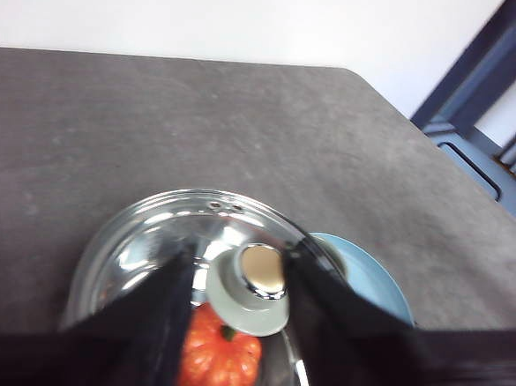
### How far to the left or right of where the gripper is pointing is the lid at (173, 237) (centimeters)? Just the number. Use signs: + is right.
-6.5

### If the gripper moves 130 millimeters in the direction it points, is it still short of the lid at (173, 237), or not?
yes

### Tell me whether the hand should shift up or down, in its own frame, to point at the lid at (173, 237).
down

